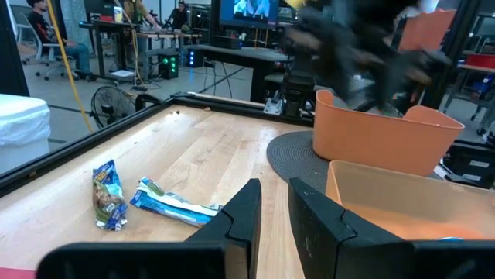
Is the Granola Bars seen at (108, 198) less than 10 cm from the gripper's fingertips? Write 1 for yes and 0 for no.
0
